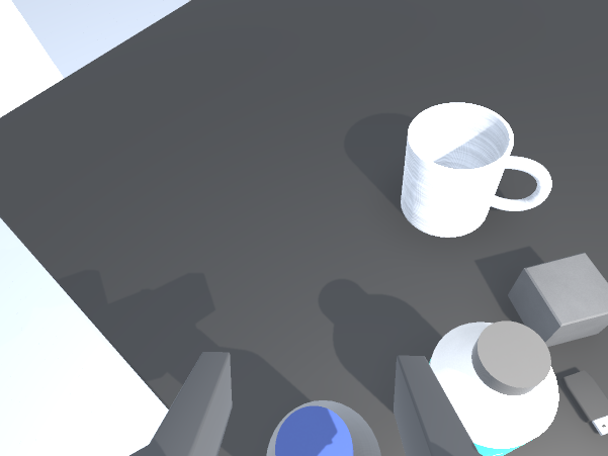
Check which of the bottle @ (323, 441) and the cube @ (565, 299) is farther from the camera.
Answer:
cube
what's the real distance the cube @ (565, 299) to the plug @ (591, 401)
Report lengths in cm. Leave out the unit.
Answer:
6.8
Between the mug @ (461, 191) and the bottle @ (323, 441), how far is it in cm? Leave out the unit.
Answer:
22.4
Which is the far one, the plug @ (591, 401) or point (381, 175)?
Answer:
point (381, 175)
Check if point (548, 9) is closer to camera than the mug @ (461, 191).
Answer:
no
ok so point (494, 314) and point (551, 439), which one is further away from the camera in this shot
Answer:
point (494, 314)
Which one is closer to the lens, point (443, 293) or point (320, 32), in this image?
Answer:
point (443, 293)
